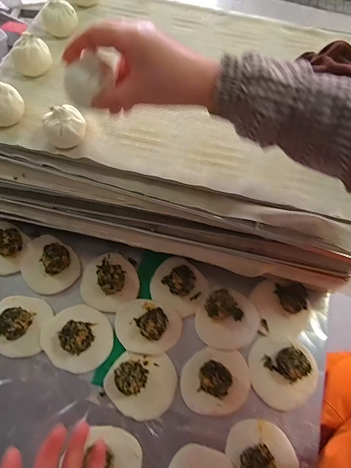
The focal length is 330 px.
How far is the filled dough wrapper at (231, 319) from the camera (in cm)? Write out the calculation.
Edge pixels: (194, 319), (260, 319)
True span ≈ 9.7 cm
Apparent span = 260 - 194 = 66 px
Distance = focal length × true span / apparent span = 330 × 9.7 / 66 = 48.5 cm
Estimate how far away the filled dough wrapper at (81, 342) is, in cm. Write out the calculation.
Edge pixels: (39, 338), (113, 338)
True span ≈ 10.4 cm
Apparent span = 113 - 39 = 74 px
Distance = focal length × true span / apparent span = 330 × 10.4 / 74 = 46.4 cm
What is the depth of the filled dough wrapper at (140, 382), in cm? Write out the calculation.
Edge pixels: (103, 386), (176, 386)
True span ≈ 9.9 cm
Apparent span = 176 - 103 = 73 px
Distance = focal length × true span / apparent span = 330 × 9.9 / 73 = 44.8 cm
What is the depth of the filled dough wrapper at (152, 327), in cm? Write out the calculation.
Edge pixels: (114, 326), (182, 326)
True span ≈ 9.8 cm
Apparent span = 182 - 114 = 68 px
Distance = focal length × true span / apparent span = 330 × 9.8 / 68 = 47.6 cm
